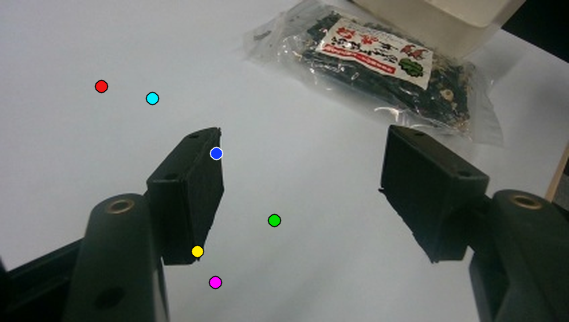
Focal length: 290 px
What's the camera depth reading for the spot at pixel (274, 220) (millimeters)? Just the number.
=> 196
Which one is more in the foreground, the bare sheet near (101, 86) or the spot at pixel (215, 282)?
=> spot at pixel (215, 282)
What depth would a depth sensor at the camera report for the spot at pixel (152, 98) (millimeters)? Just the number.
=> 244
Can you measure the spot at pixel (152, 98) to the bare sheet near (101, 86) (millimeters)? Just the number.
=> 43
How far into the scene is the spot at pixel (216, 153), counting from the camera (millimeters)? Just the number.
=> 102
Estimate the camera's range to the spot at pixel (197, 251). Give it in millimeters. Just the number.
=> 82
